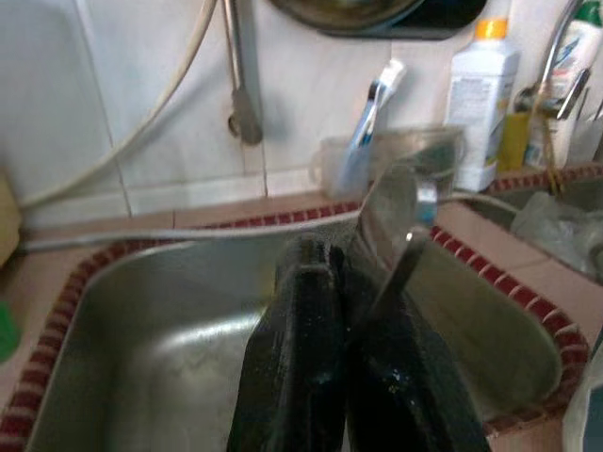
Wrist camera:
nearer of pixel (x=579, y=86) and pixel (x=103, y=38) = Pixel (x=103, y=38)
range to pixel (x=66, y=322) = 34 cm
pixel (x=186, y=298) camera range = 49 cm
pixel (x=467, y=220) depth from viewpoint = 49 cm
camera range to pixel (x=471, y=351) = 41 cm
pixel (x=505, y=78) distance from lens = 50 cm
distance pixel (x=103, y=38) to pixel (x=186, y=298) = 33 cm
